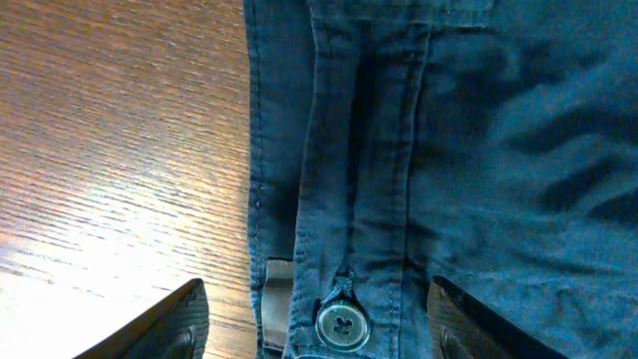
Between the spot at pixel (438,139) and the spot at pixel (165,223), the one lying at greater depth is the spot at pixel (165,223).
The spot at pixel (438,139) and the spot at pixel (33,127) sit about 5.2 inches from each other.
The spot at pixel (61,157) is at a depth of 4.4 inches.
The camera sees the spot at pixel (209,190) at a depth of 4.4 inches.
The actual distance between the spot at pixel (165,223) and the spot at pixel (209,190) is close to 0.9 inches.
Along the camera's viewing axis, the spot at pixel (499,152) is 3.8 inches out.
